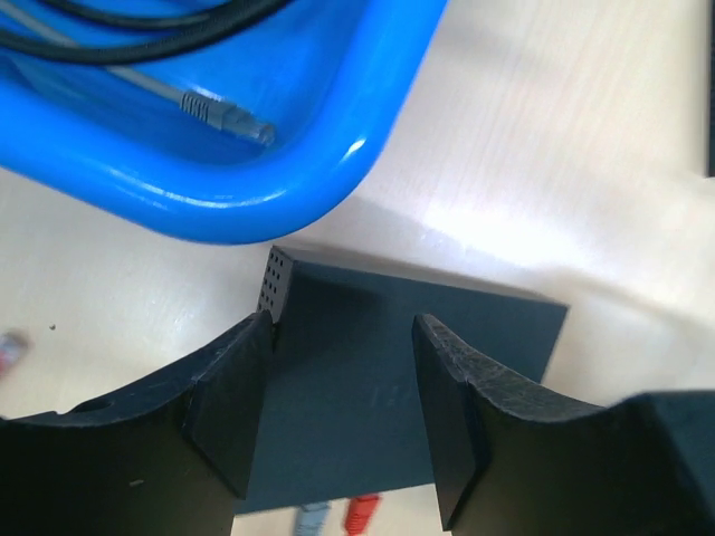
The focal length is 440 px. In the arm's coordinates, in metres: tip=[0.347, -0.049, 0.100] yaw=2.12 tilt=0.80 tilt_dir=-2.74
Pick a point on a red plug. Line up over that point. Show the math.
Red plug: at (361, 508)
Going straight down, the gripper lands at: (338, 312)
Gap right in the picture ~ 0.019 m
Gap up in the picture ~ -0.130 m
Picture right, in the arm's axes = (cos(yaw), sin(yaw)) = (cos(2.12), sin(2.12)) = (-0.522, 0.853)
Picture up, in the arm's axes = (-sin(yaw), cos(yaw)) = (-0.853, -0.522)
Move = gap right * picture right + gap up * picture up = 0.019 * (-0.522, 0.853) + (-0.130) * (-0.853, -0.522) = (0.101, 0.084) m
New position = tip + move = (0.347, -0.049) + (0.101, 0.084) = (0.448, 0.035) m
Distance to move = sqrt(0.101**2 + 0.084**2) = 0.131 m
Lined up before moving (within 0.02 m)? 0.131 >= 0.02, so no
